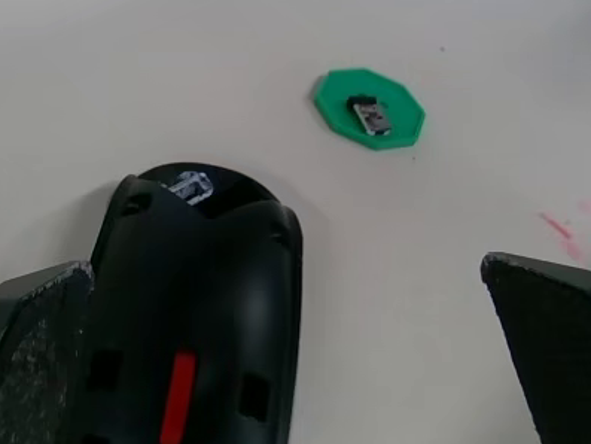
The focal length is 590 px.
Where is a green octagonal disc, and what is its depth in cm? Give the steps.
Location: (338, 85)
Edges: (318, 85), (419, 132)
Apparent size = sqrt((419 - 318)^2 + (132 - 85)^2) = 111 px
Real size: about 4.6 cm
Depth = focal length * real size / apparent size = 590 * 4.6 / 111 = 24.5 cm
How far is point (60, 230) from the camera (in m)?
0.180
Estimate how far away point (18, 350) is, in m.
0.071
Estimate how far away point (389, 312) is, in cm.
18.3
